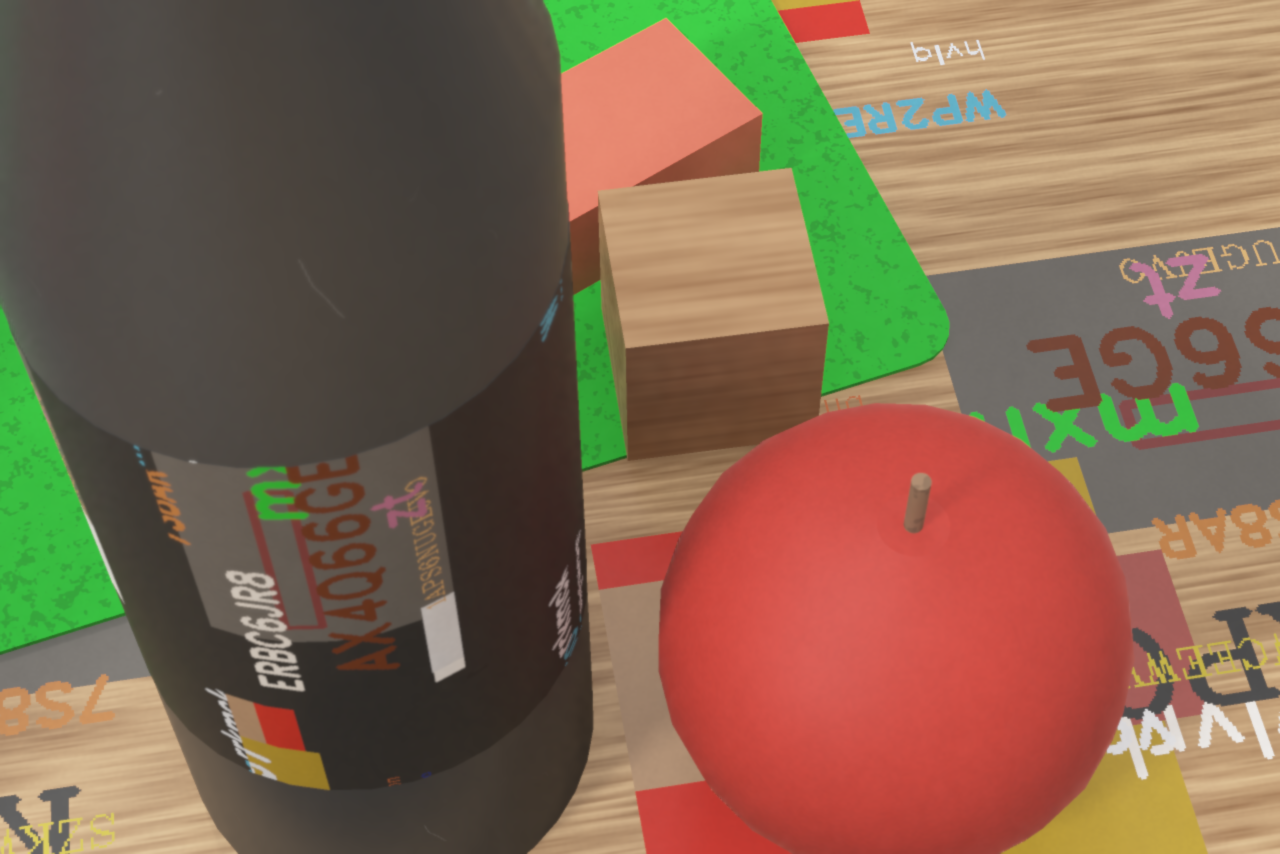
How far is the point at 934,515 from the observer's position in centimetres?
28.0

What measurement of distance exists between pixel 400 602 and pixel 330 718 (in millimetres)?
27

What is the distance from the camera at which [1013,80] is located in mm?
400

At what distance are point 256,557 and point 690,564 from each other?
7.6 cm

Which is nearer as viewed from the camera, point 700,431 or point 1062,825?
point 1062,825

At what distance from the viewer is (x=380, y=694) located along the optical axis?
260 millimetres

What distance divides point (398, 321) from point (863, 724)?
0.317 feet

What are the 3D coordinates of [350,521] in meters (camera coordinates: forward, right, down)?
(0.228, -0.030, 0.010)

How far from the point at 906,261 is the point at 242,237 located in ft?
0.656

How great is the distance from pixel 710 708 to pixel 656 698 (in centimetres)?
4.7

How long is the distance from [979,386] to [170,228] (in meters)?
0.196

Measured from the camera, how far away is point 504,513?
24.4 cm

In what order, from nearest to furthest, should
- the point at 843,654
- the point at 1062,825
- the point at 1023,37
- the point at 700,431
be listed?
the point at 843,654
the point at 1062,825
the point at 700,431
the point at 1023,37

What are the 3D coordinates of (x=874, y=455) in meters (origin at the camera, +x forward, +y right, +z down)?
(0.286, 0.030, 0.004)

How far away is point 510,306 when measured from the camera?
0.218 metres

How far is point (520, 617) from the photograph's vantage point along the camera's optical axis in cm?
26.5

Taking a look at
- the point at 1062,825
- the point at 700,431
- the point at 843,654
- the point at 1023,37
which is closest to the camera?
the point at 843,654

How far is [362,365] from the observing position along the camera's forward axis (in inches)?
8.17

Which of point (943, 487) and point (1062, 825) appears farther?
point (1062, 825)

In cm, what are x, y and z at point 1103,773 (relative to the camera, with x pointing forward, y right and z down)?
(32.4, 6.8, 5.1)

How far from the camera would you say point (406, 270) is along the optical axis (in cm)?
20.1

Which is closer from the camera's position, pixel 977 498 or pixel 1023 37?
pixel 977 498

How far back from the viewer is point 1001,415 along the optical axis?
36.0 centimetres
